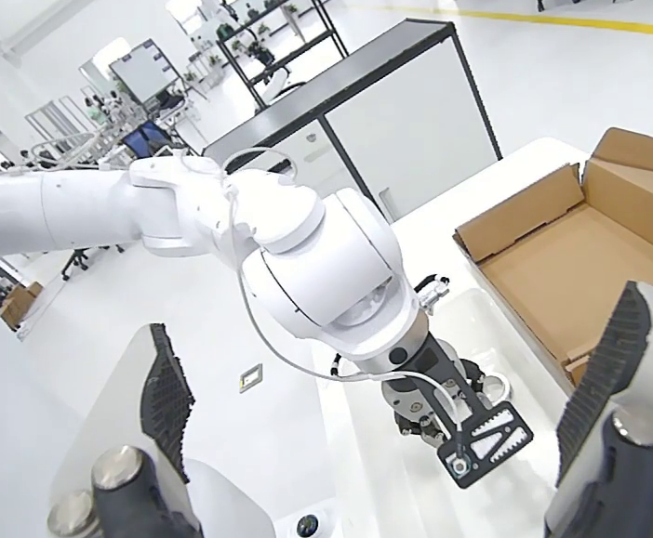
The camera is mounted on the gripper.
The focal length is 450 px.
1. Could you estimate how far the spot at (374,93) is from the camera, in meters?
That's 1.037 m.
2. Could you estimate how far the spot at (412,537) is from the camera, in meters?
That's 0.428 m.
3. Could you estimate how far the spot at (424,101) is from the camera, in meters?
That's 1.060 m.
